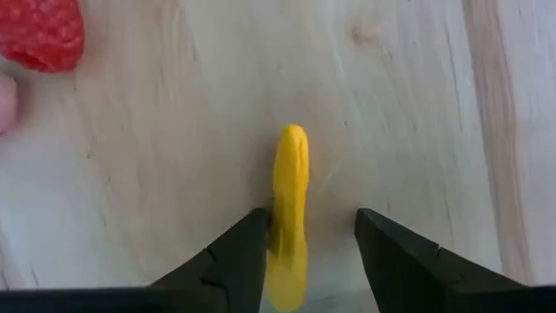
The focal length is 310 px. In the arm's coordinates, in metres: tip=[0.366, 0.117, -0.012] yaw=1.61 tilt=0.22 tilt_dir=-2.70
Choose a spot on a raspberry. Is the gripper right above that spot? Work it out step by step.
Raspberry: at (38, 29)
Where the gripper would land: (319, 221)
Offset right in the picture ≈ -0.076 m
Offset up in the picture ≈ 0.060 m
Picture right, in the arm's axes = (cos(yaw), sin(yaw)) = (cos(1.61), sin(1.61)) = (-0.039, 0.999)
Picture up, in the arm's axes = (-sin(yaw), cos(yaw)) = (-0.999, -0.039)
Move = offset right × picture right + offset up × picture up = -0.076 × (-0.039, 0.999) + 0.060 × (-0.999, -0.039) = (-0.057, -0.078) m
Target = tip + move = (0.366, 0.117) + (-0.057, -0.078) = (0.309, 0.039) m
Length of the move = √((-0.057)² + (-0.078)²) = 0.097 m
Lined up (within 0.02 m)? 0.097 ≥ 0.02, so no
